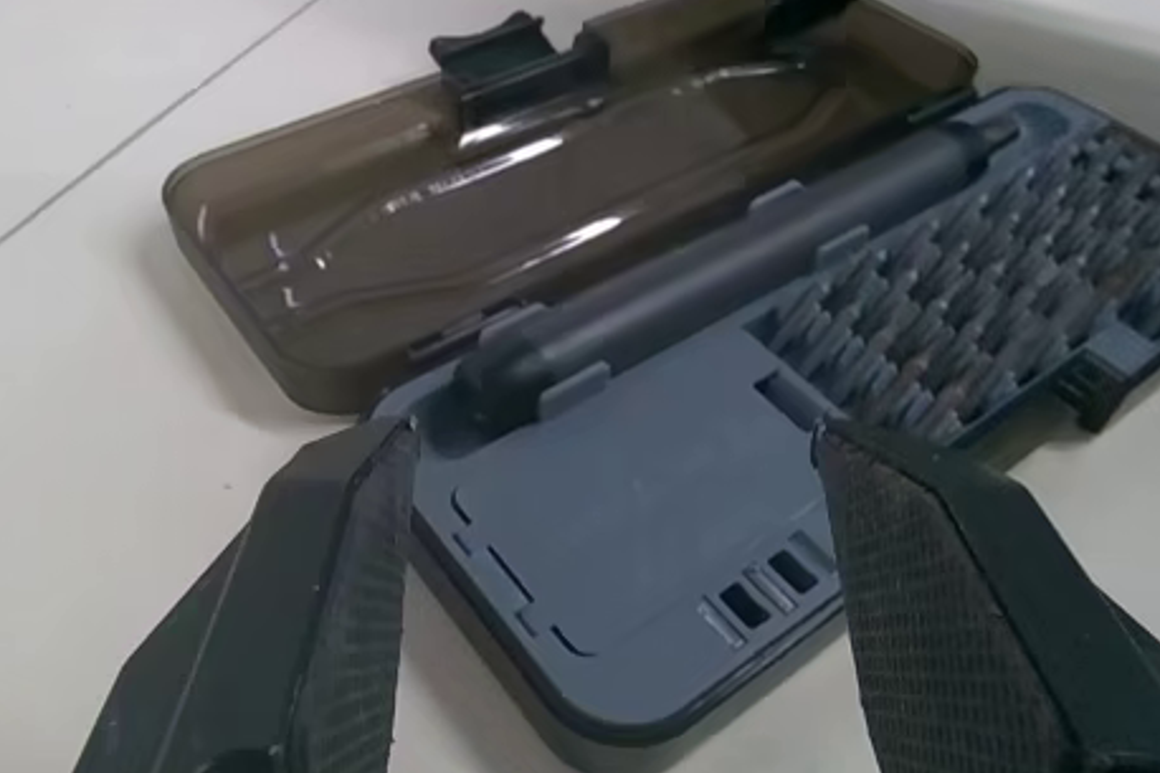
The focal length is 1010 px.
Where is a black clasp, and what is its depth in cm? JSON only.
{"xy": [502, 72], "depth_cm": 27.3}
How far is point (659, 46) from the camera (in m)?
0.290
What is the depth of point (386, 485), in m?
0.089
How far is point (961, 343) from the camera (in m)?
0.191
